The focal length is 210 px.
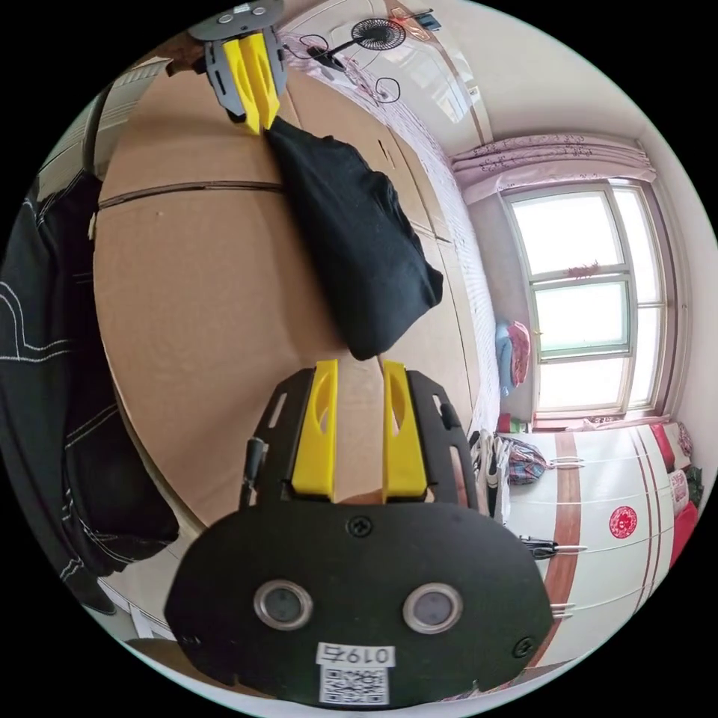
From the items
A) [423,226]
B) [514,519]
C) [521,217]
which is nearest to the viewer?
[423,226]

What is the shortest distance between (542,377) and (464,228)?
220.2 cm

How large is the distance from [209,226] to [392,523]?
0.725 ft

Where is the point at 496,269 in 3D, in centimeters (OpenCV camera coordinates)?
(143.0, -99.5, 184.3)

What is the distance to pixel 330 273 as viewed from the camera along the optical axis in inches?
7.58

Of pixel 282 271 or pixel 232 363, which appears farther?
pixel 282 271

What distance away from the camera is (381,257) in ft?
0.74

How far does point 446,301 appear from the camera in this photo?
55.8 centimetres

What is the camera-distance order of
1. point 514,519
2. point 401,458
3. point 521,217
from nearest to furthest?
1. point 401,458
2. point 514,519
3. point 521,217

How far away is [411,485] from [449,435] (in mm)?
27

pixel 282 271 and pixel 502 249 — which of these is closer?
pixel 282 271

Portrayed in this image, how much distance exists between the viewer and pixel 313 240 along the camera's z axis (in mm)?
187

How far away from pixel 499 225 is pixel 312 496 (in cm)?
258.9

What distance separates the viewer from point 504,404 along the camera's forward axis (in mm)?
2351

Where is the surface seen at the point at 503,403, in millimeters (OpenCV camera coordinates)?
(1857, 527, 2359)

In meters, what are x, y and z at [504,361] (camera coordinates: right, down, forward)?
(1.329, -0.015, 1.699)

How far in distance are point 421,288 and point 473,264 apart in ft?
4.56

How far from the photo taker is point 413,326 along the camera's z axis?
0.37 m

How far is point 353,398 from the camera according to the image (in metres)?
0.24

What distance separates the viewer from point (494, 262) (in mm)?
1821

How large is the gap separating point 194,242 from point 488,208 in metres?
2.56

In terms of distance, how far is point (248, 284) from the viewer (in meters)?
0.15

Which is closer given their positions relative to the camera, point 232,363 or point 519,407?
point 232,363
